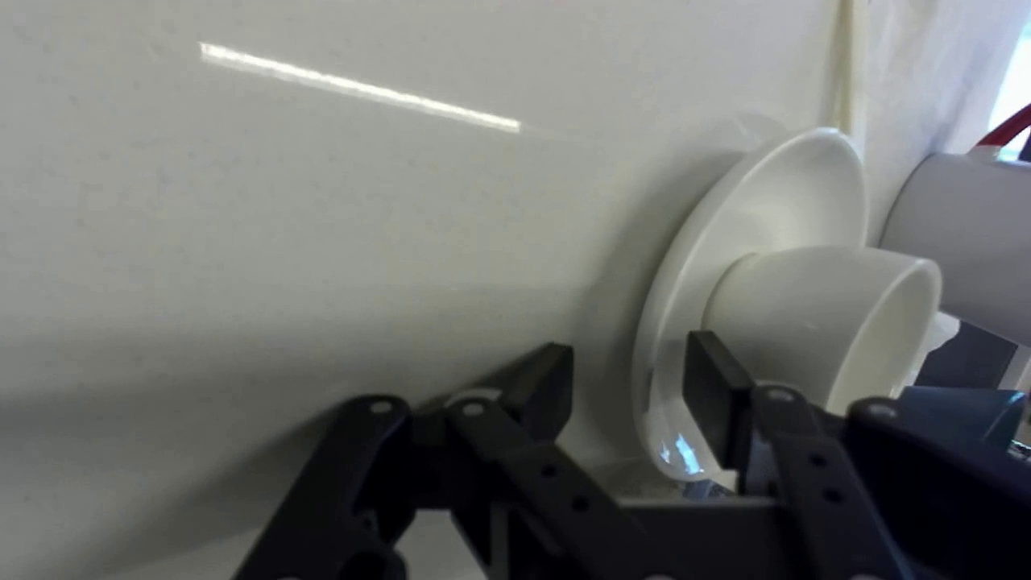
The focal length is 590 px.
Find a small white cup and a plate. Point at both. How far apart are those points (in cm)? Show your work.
Small white cup: pixel (821, 311), depth ≈ 15.6 cm
Plate: pixel (785, 202), depth ≈ 18.7 cm
Difference across the image ≈ 3.4 cm
Depth difference = 18.7 − 15.6 = 3.1 cm
Straight-line distance = √(difference across the image² + depth difference²) = √(3.4² + 3.1²) = 4.6 cm
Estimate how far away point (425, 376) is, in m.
0.134
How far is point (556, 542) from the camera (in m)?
0.081
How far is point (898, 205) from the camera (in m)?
0.271
